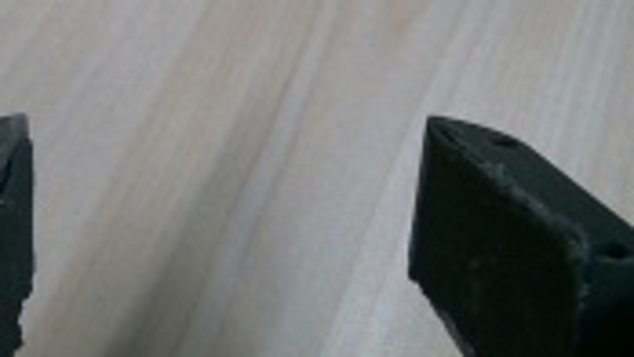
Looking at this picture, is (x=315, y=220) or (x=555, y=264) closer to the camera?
(x=555, y=264)

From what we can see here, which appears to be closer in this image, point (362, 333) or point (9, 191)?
point (9, 191)

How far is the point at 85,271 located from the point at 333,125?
5.6 cm

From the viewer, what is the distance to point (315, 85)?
0.520 ft

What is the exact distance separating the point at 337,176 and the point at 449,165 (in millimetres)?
56

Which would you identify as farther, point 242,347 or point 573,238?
point 242,347

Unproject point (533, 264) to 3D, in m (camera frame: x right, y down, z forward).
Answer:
(0.020, 0.008, 0.084)

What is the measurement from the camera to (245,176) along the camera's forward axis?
14.7cm

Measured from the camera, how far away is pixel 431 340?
0.15m

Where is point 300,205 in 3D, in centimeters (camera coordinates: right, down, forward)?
(-0.4, 0.5, 14.9)

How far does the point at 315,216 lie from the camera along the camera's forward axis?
0.490 ft

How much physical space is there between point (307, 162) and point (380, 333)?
1.31 inches

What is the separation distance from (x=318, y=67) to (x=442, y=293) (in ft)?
0.23

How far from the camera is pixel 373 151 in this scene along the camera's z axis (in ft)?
0.52

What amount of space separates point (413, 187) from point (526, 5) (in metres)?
0.06

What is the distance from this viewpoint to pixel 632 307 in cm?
7.8

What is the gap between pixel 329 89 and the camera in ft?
0.52

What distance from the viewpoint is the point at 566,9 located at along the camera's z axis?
18.8 cm

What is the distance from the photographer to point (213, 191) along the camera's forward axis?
0.471 feet

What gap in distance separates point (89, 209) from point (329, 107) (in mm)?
52

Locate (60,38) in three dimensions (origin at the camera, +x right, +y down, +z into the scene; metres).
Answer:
(-0.048, -0.026, 0.142)
